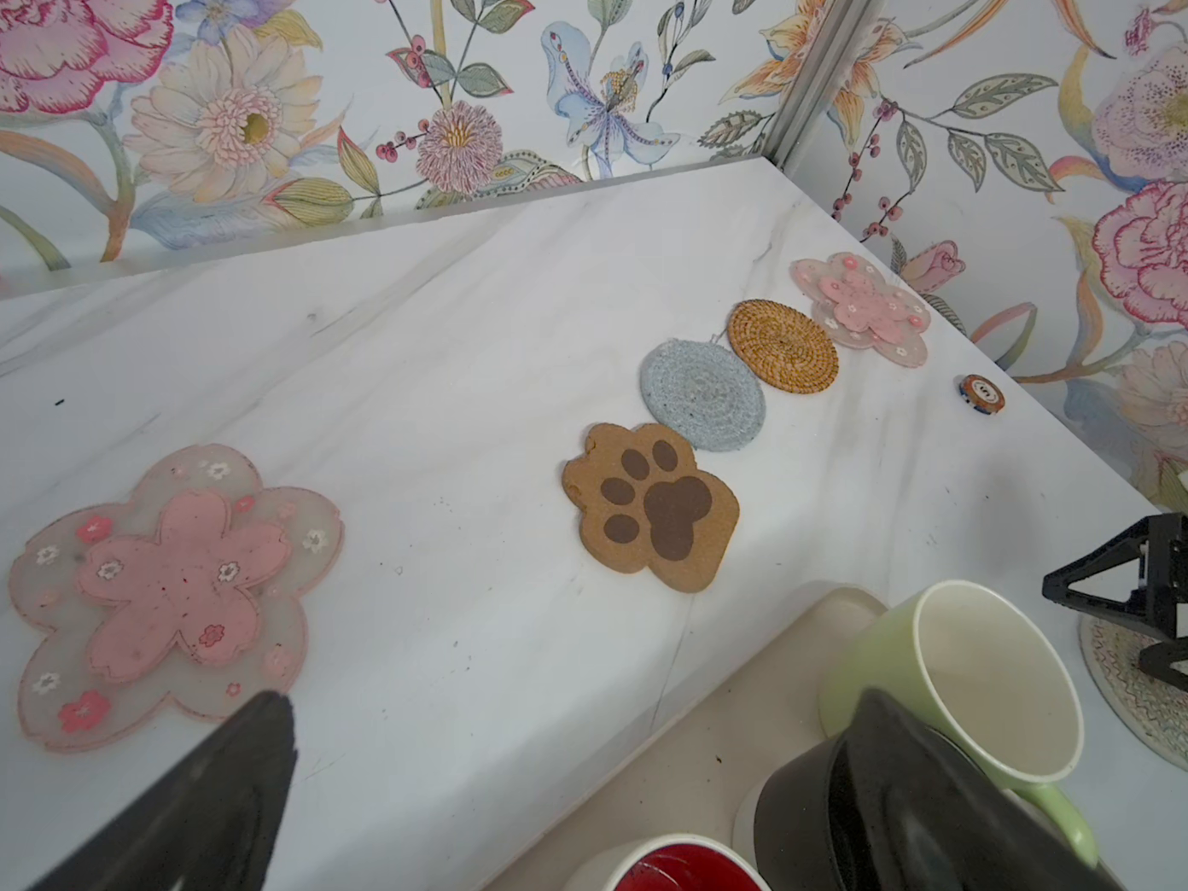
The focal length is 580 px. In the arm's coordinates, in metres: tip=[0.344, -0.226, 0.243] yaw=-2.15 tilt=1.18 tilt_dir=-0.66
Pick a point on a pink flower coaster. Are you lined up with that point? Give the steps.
Pink flower coaster: pixel (172, 592)
Spot straight below the gripper: (463, 855)
Gap right in the image: about -0.164 m
Gap up in the image: about 0.102 m
Image right, in the arm's axes = (cos(yaw), sin(yaw)) = (cos(-2.15), sin(-2.15)) = (-0.547, -0.837)
Image up, in the arm's axes = (-sin(yaw), cos(yaw)) = (0.837, -0.547)
Move = gap right * image right + gap up * image up = -0.164 * (-0.547, -0.837) + 0.102 * (0.837, -0.547) = (0.175, 0.081) m
Goal = tip + move = (0.344, -0.226) + (0.175, 0.081) = (0.519, -0.145) m
Length of the move = sqrt(0.175^2 + 0.081^2) = 0.193 m
Lined up (within 0.02 m)? 0.193 >= 0.02, so no
